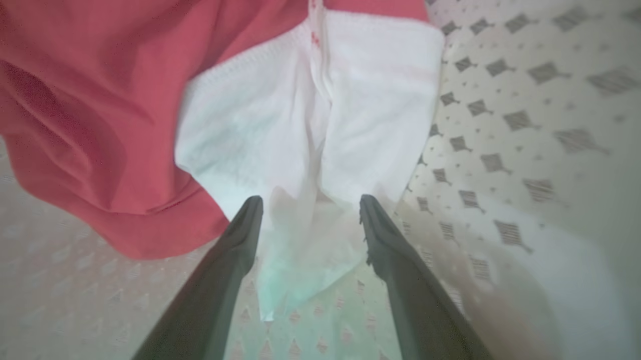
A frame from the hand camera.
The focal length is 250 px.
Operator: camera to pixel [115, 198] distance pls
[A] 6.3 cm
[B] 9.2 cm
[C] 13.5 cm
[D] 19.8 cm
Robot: [C] 13.5 cm
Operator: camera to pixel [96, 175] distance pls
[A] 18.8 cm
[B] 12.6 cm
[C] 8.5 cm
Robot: [B] 12.6 cm
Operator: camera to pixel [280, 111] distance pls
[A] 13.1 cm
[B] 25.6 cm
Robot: [A] 13.1 cm
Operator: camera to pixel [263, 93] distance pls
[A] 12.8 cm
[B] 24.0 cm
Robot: [A] 12.8 cm
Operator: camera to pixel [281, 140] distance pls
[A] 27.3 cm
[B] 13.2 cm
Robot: [B] 13.2 cm
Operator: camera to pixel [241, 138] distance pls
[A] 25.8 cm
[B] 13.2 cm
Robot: [B] 13.2 cm
